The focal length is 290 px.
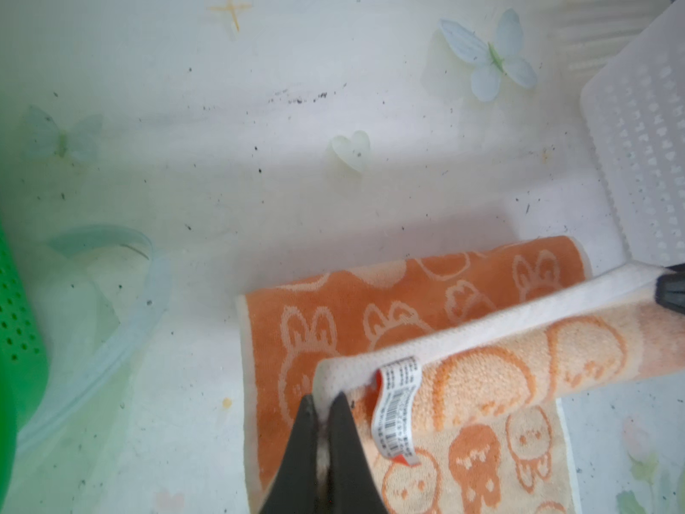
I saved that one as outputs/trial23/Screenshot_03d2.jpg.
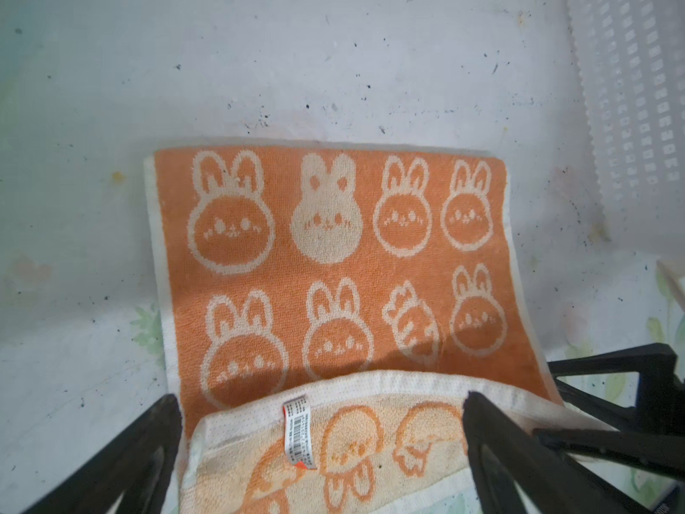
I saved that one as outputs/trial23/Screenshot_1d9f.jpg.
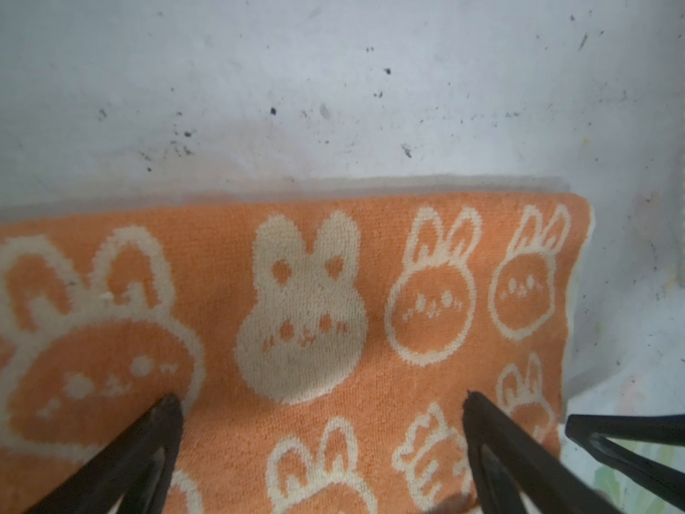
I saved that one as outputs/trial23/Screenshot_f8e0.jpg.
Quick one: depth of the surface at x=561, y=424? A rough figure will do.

20 centimeters

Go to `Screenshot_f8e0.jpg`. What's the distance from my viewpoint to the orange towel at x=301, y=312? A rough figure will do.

10 centimeters

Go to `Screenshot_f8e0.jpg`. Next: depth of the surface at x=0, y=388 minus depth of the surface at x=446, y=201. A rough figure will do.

-5 centimeters

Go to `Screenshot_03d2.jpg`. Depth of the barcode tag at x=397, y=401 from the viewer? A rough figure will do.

11 centimeters

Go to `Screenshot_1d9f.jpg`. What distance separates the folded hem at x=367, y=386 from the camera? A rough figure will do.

19 centimeters

